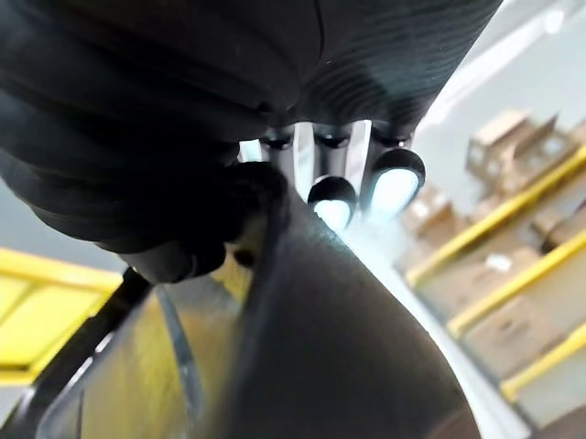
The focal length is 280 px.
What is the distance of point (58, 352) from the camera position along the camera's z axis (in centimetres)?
22.0

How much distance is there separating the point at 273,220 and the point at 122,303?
19.5 cm

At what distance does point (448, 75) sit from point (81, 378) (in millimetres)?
256

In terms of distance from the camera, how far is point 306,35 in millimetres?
54

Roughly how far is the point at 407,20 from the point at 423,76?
0.99 inches

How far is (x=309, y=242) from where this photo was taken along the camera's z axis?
0.070 meters

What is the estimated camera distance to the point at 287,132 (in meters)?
0.115

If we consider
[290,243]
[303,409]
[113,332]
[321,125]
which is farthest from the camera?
[113,332]

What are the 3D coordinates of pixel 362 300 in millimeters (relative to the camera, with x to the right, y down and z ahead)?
(17, 15, 62)

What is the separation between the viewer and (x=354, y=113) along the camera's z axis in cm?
9.1

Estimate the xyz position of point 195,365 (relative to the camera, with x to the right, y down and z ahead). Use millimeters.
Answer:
(-21, 31, 65)

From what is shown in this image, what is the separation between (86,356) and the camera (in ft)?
0.623

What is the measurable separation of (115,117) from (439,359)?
8.2cm

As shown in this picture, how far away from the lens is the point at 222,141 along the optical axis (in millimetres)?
66

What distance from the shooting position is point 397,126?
0.341ft

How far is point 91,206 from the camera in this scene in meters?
0.061

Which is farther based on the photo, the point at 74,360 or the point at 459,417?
the point at 74,360

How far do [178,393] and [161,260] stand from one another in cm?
3.6

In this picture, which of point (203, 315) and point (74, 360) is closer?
point (203, 315)

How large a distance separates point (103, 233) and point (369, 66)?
79 millimetres

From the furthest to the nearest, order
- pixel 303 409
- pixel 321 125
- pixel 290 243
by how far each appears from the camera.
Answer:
pixel 321 125 → pixel 290 243 → pixel 303 409

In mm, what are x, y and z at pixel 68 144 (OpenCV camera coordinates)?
(-39, -16, 49)

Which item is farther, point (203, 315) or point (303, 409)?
point (203, 315)
